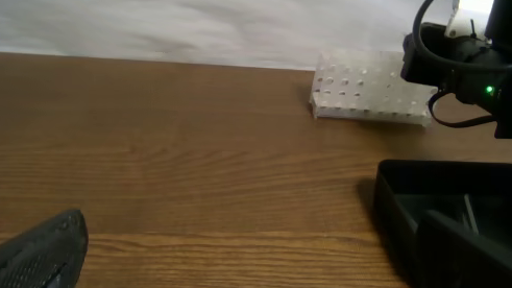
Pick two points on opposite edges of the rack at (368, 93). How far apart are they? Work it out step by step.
Physical size ≈ 10.4 cm
Edge pixels: (369, 119), (375, 50)
Apparent size = √((375 − 369)² + (119 − 50)²) = 69 px
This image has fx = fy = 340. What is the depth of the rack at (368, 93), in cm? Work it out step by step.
Depth = focal length × physical size / apparent size = 340 × 10.4 / 69 = 51.2 cm
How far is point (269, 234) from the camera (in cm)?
31.4
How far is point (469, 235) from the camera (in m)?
0.079
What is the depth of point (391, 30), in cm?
62.1
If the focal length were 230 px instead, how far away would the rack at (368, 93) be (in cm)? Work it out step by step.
Depth = focal length × physical size / apparent size = 230 × 10.4 / 69 = 34.7 cm
